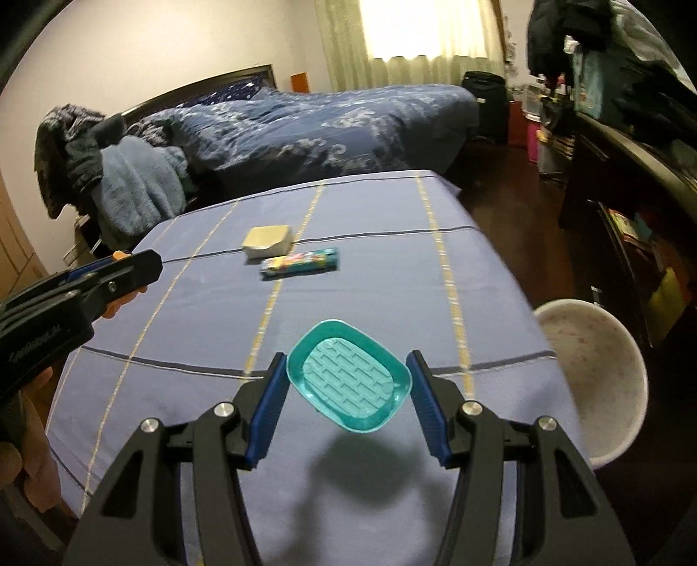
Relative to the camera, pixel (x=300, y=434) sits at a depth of 0.146 m.
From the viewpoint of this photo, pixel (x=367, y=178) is 0.411 m away.
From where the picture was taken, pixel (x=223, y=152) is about 0.634 m away.
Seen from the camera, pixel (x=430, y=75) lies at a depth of 2.082 m.
